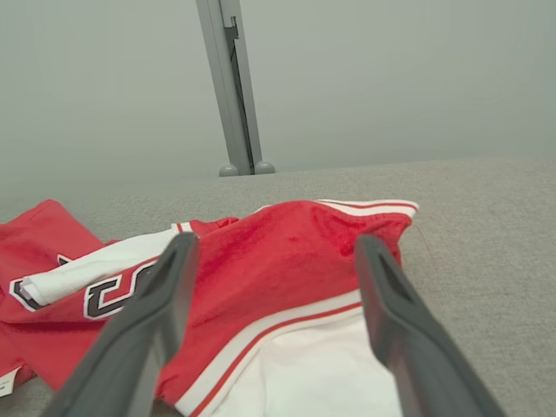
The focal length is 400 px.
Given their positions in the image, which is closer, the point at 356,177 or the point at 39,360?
the point at 39,360

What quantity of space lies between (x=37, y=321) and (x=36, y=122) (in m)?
0.639

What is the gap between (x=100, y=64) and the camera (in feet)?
2.290

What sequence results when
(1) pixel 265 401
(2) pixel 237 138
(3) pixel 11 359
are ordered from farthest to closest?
(2) pixel 237 138 → (3) pixel 11 359 → (1) pixel 265 401

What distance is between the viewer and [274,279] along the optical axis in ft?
0.774

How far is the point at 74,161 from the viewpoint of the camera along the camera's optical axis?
2.641 feet

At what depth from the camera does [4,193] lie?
85.8 cm

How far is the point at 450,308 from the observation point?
0.265m

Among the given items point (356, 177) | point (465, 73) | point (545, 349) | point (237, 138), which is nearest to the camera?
point (545, 349)

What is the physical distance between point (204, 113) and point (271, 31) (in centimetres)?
18.4

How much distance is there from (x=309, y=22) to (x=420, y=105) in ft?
0.763

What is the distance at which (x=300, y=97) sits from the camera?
70.4 cm

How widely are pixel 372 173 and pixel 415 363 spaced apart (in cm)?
39.1

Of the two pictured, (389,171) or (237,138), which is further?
(237,138)

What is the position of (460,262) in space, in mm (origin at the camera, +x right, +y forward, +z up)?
(139, 302, -41)

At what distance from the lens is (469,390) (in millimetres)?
67

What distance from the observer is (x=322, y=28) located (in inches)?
25.25

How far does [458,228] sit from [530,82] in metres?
0.462

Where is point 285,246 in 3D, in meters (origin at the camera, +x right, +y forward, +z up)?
(0.004, 0.242, -0.023)

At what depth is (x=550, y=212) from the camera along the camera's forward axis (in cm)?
34.7

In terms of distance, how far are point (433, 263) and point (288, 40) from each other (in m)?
0.482

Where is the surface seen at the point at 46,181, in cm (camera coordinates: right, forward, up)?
(-48.3, 83.4, 5.6)

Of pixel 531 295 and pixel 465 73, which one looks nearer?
pixel 531 295
